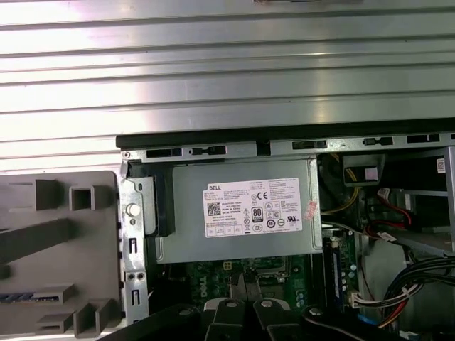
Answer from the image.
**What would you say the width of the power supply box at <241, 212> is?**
~7.6 cm

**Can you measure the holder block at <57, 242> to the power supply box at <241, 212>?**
~26.2 cm

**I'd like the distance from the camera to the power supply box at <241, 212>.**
~22.4 cm

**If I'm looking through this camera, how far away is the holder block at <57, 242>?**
~34.9 cm

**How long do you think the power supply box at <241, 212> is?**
~11.4 cm

